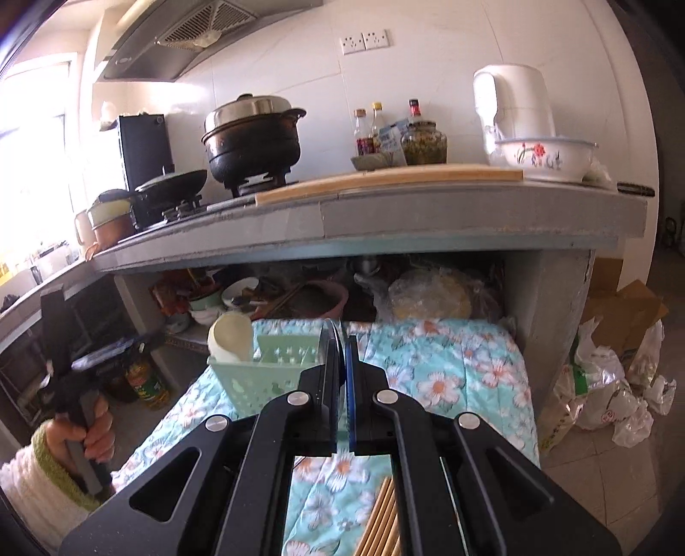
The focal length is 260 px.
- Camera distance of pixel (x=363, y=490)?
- The z-distance from the camera to pixel (x=363, y=490) is 23.4 centimeters.
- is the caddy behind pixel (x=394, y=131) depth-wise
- No.
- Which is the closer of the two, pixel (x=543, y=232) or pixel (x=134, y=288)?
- Between pixel (x=543, y=232) and pixel (x=134, y=288), the one that comes first in depth is pixel (x=543, y=232).
